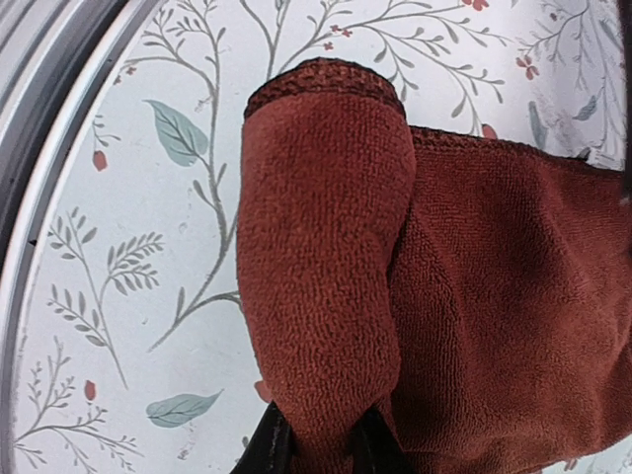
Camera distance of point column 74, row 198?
I'd estimate 0.103m.
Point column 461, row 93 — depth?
Roughly 0.125m.
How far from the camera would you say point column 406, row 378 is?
It's 0.099m away.
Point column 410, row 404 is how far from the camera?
About 0.099m.
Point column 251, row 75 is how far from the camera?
0.115m from the camera.
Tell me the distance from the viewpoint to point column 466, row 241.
It's about 0.110m away.
